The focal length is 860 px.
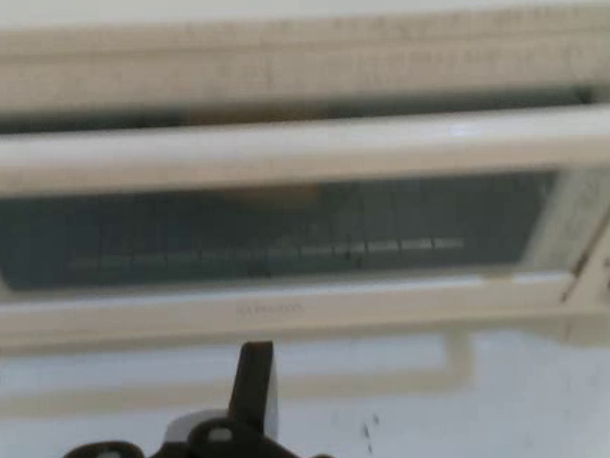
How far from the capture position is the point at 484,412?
1.956ft

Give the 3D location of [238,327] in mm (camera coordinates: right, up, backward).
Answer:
(-45, -66, -580)

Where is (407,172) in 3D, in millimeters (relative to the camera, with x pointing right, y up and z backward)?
(41, 23, -347)

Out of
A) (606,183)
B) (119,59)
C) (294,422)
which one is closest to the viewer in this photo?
(119,59)

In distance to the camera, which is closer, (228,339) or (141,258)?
(141,258)

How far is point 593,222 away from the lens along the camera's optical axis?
49.7 centimetres

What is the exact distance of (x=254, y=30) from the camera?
0.35 m

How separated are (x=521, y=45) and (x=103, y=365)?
0.39 metres

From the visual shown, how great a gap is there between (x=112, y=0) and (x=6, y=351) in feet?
1.16

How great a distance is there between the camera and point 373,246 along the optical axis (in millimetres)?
514

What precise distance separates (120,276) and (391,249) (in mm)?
165

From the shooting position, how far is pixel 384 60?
371 mm

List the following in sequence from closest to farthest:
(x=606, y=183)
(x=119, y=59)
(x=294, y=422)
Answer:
(x=119, y=59) < (x=606, y=183) < (x=294, y=422)

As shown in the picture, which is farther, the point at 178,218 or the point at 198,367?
the point at 198,367

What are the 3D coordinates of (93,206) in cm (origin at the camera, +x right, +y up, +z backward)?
(-11.4, 1.2, -46.7)

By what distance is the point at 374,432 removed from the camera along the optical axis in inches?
23.21

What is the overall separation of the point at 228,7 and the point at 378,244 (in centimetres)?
20.3

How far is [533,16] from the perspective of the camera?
0.36m

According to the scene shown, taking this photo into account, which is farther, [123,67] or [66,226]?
[66,226]

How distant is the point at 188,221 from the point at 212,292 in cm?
7.6

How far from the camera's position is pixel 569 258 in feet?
1.75

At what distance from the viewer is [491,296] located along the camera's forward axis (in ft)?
1.85

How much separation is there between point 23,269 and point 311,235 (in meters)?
0.17
